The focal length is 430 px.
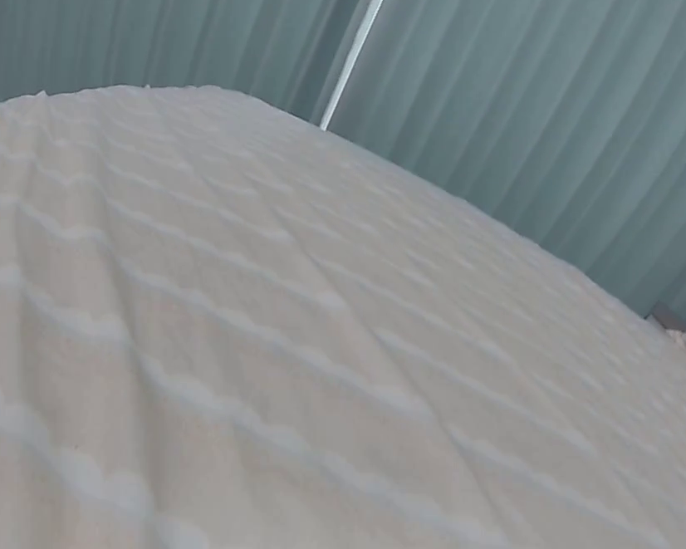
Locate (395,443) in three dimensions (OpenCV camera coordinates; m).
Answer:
(0.034, 0.099, 0.247)

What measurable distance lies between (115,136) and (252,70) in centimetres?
112.4

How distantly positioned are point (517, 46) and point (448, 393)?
143.0 centimetres

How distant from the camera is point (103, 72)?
1.51 m

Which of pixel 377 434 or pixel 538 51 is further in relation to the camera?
pixel 538 51

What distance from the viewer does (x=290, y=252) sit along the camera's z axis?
400 mm

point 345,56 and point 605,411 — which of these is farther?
point 345,56

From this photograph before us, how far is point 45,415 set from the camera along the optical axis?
15.0 centimetres

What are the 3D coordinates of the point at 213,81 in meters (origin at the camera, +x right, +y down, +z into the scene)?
(-0.441, -0.711, 1.484)

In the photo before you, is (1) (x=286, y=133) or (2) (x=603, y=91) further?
(2) (x=603, y=91)

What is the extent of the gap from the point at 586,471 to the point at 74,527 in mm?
383

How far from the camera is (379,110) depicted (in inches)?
58.34

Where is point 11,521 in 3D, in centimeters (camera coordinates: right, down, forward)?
(-11.7, 8.5, 10.7)

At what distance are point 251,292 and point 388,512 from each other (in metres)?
0.18

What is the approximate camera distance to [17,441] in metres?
0.13

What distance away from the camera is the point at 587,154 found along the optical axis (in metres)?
1.46

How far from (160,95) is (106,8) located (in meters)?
1.08

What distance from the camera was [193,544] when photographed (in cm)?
13.8

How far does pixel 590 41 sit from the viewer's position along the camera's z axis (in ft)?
4.33

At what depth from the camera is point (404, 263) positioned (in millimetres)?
519

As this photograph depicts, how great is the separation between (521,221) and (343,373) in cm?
147.2

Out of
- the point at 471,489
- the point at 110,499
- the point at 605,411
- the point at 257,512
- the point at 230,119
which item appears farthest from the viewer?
the point at 230,119

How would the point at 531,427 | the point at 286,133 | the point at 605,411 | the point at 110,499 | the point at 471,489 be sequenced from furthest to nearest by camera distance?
the point at 286,133, the point at 605,411, the point at 531,427, the point at 471,489, the point at 110,499
